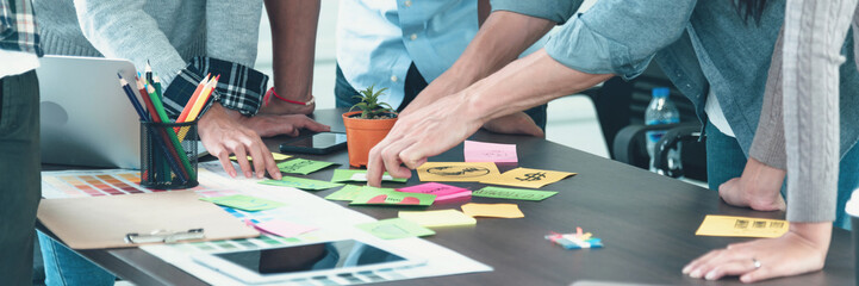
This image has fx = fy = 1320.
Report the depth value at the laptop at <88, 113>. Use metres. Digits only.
2.49
